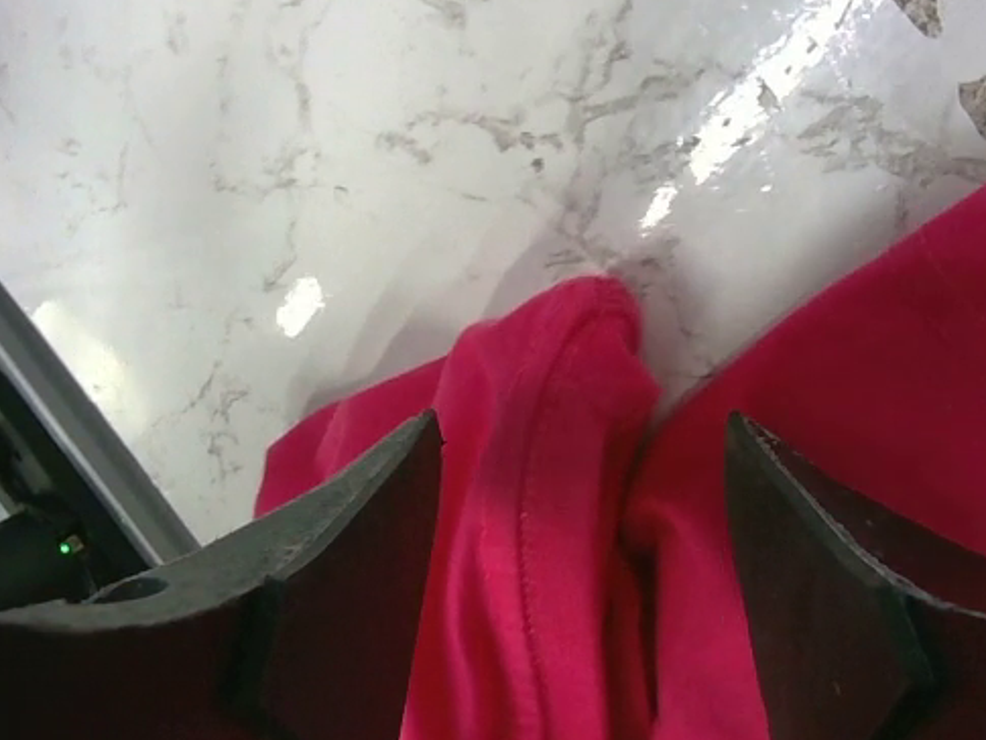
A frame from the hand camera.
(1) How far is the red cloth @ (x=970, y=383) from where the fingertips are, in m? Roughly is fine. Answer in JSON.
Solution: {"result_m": 0.07}
